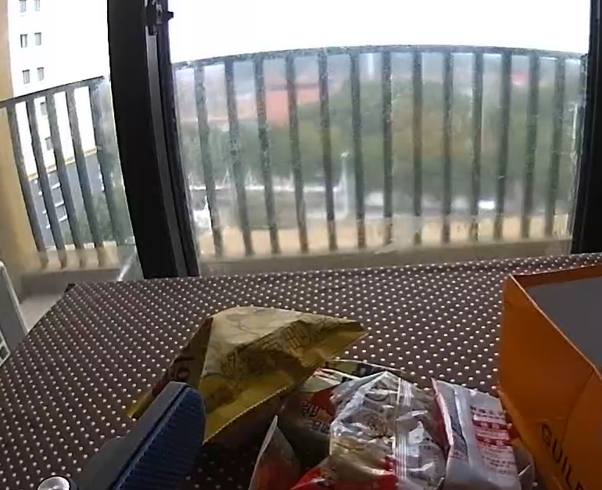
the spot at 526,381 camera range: 30.3 cm
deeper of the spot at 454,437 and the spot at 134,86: the spot at 134,86
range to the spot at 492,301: 50.5 cm
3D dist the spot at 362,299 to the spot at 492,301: 14.7 cm
